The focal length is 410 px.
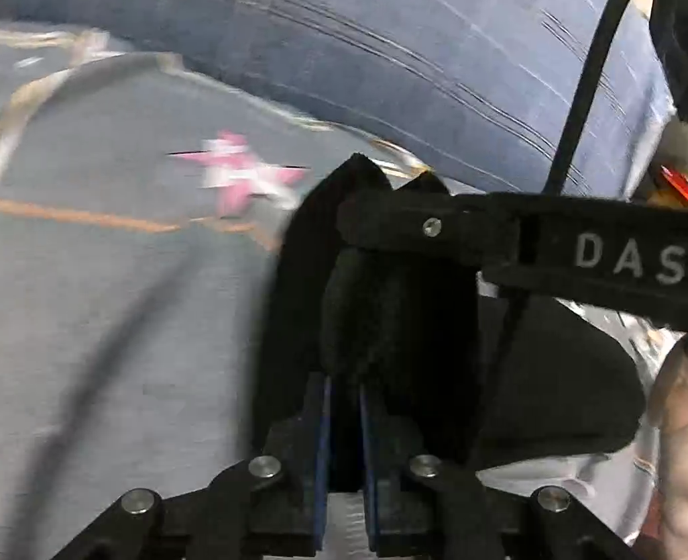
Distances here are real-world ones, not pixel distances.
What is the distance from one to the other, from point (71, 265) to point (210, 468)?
107mm

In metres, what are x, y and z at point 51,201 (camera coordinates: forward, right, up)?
(0.164, -0.144, 0.039)

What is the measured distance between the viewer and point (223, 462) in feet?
0.480

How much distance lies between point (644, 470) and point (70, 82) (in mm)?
704

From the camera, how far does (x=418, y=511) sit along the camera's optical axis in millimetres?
67

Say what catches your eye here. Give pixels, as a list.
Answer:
- black pants [381,296]

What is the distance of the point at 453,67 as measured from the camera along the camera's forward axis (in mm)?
418

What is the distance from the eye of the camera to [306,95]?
15.49 inches

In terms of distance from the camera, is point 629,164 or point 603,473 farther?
point 629,164

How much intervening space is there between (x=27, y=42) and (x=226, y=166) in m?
0.207

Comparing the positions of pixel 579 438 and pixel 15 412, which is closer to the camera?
pixel 15 412

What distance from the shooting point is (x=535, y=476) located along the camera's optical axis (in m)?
0.263

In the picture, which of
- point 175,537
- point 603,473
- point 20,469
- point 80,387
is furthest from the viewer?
point 603,473

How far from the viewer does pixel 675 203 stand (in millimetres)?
722

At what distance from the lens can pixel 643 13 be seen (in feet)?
1.579

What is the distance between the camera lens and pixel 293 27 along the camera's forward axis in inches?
13.16

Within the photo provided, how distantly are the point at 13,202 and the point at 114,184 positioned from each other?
58 mm

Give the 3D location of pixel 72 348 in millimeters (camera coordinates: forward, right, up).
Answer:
(134, -105, -27)
